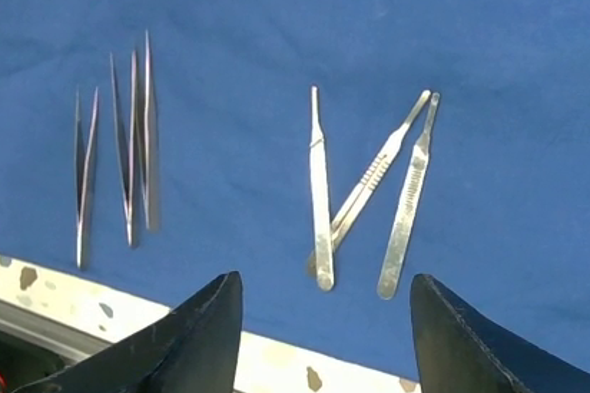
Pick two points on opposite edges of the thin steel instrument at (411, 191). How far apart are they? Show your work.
True span: about 12.4 cm
Opposite edges: (385, 297), (436, 92)
Apparent span = sqrt((436 - 385)^2 + (297 - 92)^2) = 211 px
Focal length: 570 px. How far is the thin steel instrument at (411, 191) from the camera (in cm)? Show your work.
Depth = focal length * true span / apparent span = 570 * 12.4 / 211 = 33.5 cm
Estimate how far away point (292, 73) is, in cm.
32.9
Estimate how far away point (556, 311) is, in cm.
30.9
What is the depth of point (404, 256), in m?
0.334
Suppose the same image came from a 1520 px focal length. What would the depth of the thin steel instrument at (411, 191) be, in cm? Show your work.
Depth = focal length * true span / apparent span = 1520 * 12.4 / 211 = 89.3 cm
